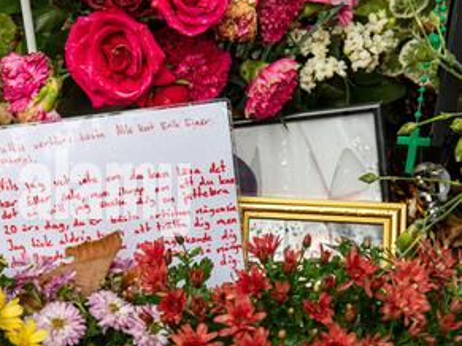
In camera coordinates, the handwritten note at <113, 184> has a depth of 102.2 centimeters.
The distance from the camera to the black picture frame at <313, 116> is 104.7 centimeters.
The depth of the gold picture frame at <326, 218> is 101.9 centimeters.
Seen from the camera, of the green cross ornament at <413, 148> and the spot at pixel <96, 321> the further one is the green cross ornament at <413, 148>.
From the lens, the spot at pixel <159, 221> is about 102.2 centimeters away.
From the handwritten note at <113, 184> to the black picture frame at <313, 116> it is 18.2 centimeters.
Measured in 3D, the distance from the spot at pixel <159, 221> to the gold picture frame at <326, 218> is 13.8 centimeters.
